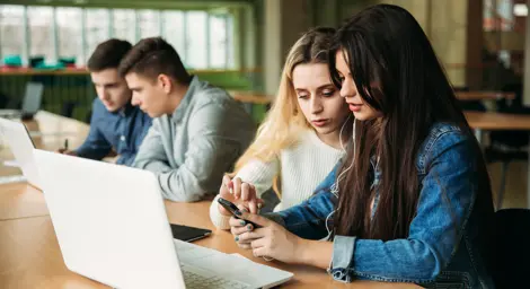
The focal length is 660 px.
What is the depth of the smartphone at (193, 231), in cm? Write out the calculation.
Edges: (170, 225), (212, 232)
True size parallel to the image plane ≈ 11.4 cm
Size in the image = √((212 - 170)² + (232 - 225)²) = 43 px
Depth = focal length × true size / size in the image = 660 × 11.4 / 43 = 175.0 cm
